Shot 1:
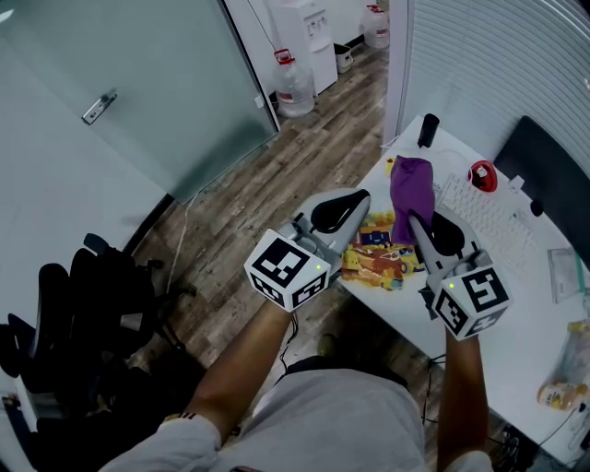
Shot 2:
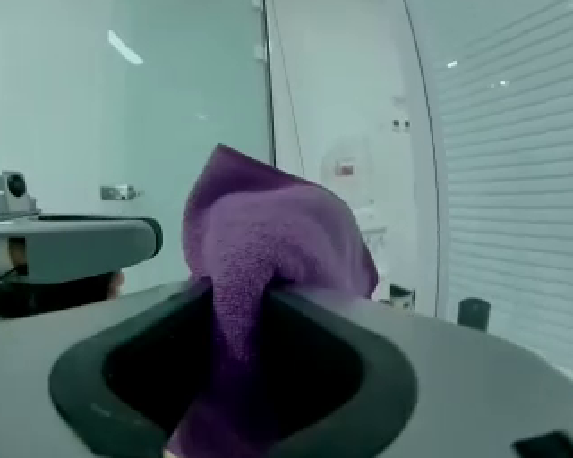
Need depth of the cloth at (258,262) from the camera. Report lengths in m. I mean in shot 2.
0.11
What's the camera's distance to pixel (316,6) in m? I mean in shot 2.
1.65
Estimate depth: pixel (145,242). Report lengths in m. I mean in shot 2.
0.15
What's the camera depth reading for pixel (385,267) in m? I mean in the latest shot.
1.86
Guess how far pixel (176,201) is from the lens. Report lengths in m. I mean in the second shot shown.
1.28
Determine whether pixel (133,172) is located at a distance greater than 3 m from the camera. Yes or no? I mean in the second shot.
no
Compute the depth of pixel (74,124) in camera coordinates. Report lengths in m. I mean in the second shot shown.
1.19
